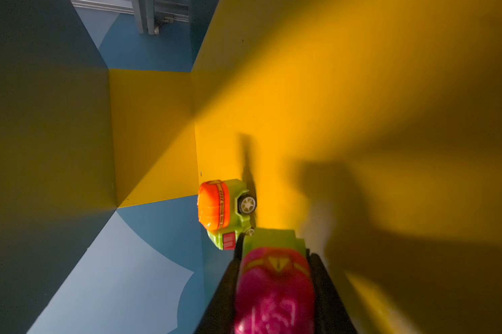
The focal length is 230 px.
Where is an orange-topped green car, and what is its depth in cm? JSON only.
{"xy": [227, 203], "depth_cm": 15.2}
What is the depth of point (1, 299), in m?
0.094
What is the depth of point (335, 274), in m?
0.093
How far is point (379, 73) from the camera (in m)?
0.064
